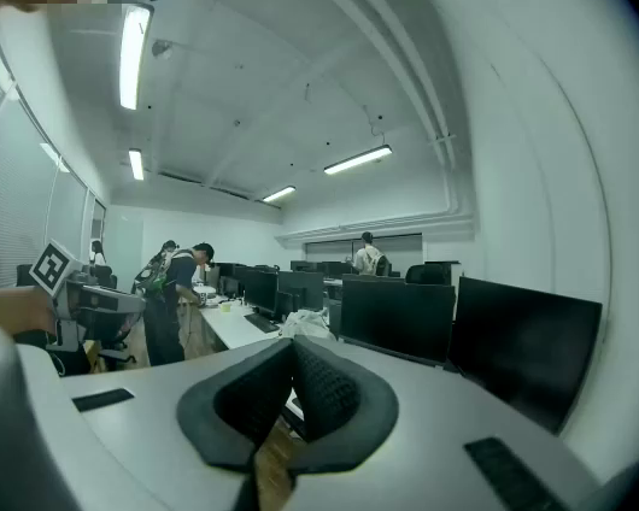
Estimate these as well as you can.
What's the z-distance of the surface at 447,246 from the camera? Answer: 122.2 in, roughly.
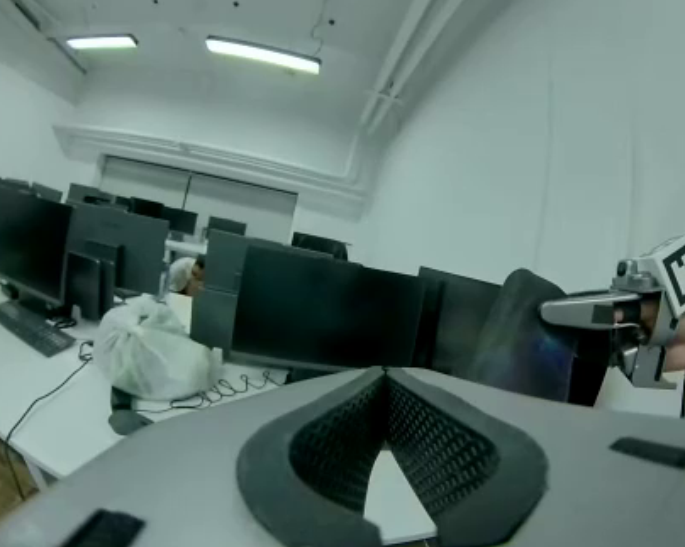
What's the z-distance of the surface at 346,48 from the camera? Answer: 85.2 in, roughly.
